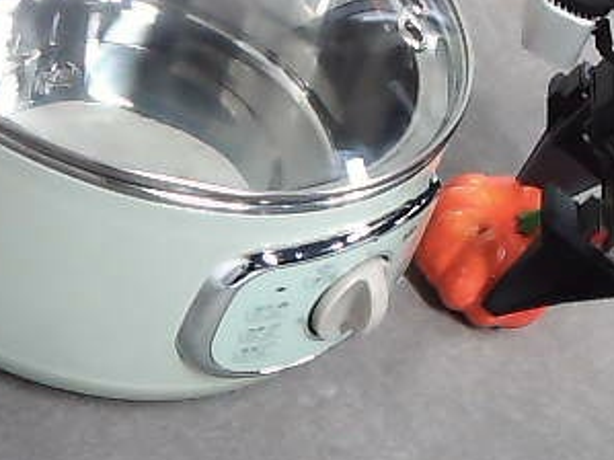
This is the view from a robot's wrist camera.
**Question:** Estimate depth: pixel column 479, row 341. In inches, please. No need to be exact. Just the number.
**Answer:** 19

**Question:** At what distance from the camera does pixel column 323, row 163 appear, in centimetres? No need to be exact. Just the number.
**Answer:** 45

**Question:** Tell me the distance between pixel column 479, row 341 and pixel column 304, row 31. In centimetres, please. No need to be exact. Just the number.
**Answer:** 18

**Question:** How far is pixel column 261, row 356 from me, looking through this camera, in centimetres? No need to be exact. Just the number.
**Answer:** 35

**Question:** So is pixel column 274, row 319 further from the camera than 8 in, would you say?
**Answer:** Yes

